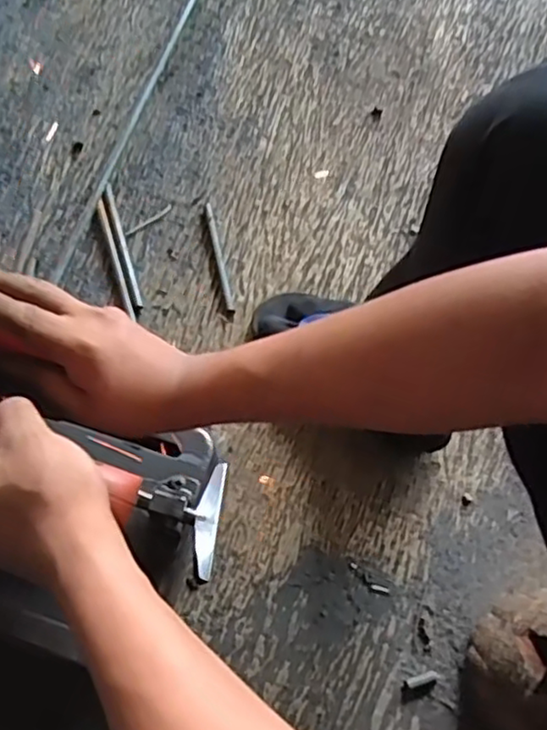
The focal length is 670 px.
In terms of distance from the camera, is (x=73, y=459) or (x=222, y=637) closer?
(x=73, y=459)

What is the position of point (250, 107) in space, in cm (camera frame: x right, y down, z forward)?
(-3.3, -35.3, 91.1)

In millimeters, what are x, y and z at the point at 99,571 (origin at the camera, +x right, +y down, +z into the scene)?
(-79, 93, 297)

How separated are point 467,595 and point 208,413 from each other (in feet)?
1.480

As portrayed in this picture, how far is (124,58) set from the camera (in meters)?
0.924

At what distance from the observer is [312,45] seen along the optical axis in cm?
94.9

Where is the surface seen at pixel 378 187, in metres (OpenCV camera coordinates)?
(0.137, -0.233, 0.884)

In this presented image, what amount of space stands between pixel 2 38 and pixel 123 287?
436 millimetres

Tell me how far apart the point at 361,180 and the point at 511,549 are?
1.599 feet

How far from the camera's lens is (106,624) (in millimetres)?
277

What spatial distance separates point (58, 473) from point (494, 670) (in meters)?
0.502

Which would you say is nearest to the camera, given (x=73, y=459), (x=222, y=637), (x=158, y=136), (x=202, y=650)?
(x=202, y=650)

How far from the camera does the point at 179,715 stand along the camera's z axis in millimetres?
247

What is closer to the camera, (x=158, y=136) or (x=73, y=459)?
(x=73, y=459)

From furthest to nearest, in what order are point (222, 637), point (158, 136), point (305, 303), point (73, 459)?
1. point (158, 136)
2. point (305, 303)
3. point (222, 637)
4. point (73, 459)

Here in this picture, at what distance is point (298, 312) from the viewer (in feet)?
2.566

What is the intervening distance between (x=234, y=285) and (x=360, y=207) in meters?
0.198

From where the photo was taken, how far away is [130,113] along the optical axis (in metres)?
0.894

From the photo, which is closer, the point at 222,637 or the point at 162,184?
the point at 222,637

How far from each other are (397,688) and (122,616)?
508mm

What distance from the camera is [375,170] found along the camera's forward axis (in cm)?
89.1

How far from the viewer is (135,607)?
0.288m

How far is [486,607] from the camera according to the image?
2.356 ft
